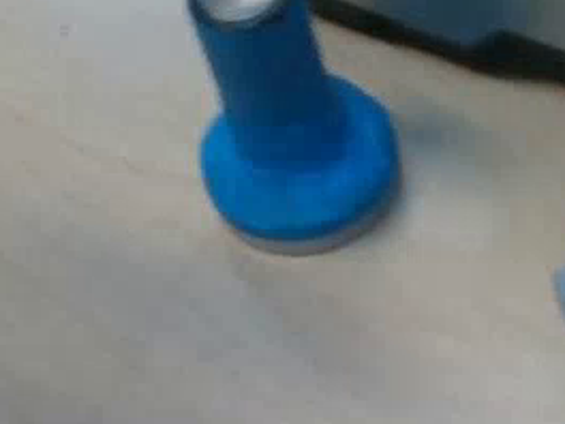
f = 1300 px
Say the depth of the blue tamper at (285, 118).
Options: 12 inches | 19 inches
12 inches
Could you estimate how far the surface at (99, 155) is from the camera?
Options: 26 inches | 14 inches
14 inches
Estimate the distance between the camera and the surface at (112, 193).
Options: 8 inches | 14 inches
14 inches
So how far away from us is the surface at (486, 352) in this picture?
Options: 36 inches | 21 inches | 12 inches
12 inches
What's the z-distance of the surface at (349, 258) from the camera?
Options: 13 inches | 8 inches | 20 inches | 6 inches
13 inches
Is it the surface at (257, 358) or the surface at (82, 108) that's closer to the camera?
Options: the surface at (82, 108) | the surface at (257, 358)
the surface at (257, 358)
